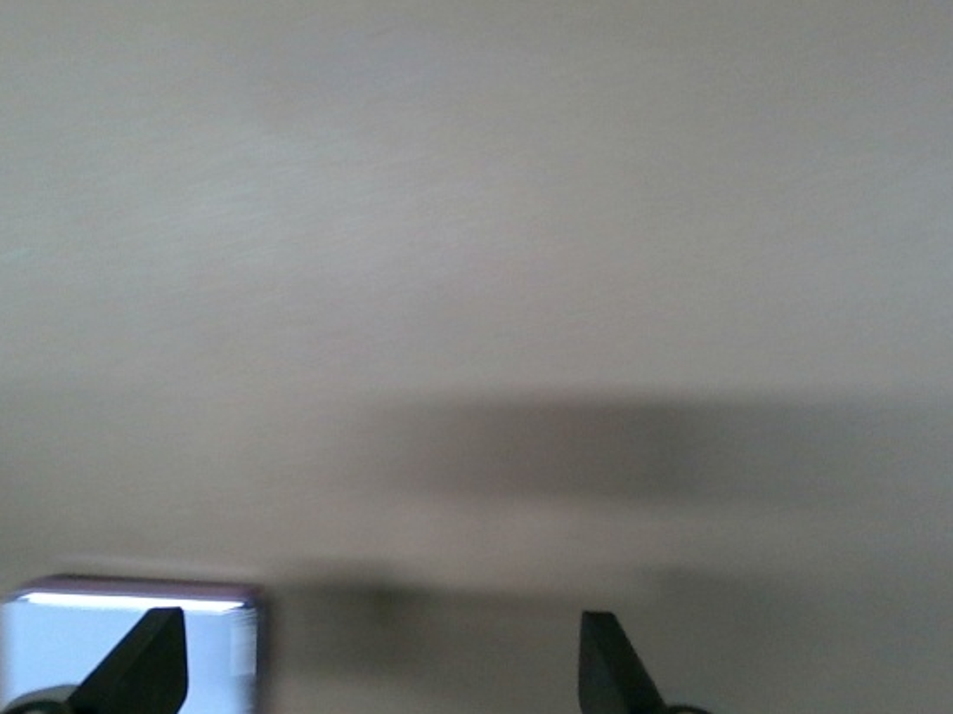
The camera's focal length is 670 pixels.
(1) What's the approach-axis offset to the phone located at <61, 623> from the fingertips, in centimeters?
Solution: 3.0 centimeters
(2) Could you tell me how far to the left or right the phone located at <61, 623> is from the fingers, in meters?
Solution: Left 0.098 meters
